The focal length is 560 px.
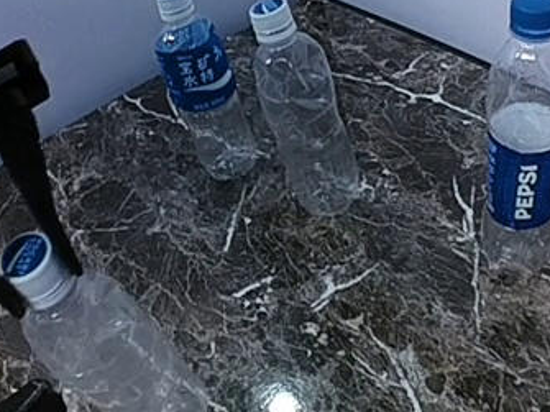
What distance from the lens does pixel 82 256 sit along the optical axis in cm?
56.6

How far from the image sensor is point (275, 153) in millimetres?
614

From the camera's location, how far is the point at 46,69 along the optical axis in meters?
0.746

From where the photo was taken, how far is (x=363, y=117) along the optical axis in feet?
2.043

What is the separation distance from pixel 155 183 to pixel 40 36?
0.980ft

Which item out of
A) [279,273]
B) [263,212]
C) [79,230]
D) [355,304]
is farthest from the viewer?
[79,230]

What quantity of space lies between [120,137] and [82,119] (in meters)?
0.099

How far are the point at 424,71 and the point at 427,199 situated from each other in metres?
0.218

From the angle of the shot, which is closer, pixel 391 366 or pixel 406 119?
pixel 391 366

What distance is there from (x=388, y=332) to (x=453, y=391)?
2.86 inches

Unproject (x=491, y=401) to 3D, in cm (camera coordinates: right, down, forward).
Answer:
(15.3, 14.4, 36.9)

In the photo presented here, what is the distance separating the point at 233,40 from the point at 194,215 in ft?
1.189

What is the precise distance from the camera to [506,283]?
0.433m

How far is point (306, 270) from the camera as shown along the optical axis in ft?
1.618

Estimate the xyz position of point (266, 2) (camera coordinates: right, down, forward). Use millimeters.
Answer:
(-7, -152, 403)

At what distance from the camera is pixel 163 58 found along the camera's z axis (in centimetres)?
49.2

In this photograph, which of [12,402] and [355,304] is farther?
[355,304]

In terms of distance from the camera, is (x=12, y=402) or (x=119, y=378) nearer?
(x=12, y=402)

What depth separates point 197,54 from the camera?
486mm

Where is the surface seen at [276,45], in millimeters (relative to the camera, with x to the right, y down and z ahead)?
(1, -120, 410)

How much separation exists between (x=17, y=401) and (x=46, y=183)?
158 millimetres

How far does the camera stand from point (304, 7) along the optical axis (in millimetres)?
851

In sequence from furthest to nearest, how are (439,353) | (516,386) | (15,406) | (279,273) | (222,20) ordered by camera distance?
(222,20) → (279,273) → (439,353) → (516,386) → (15,406)
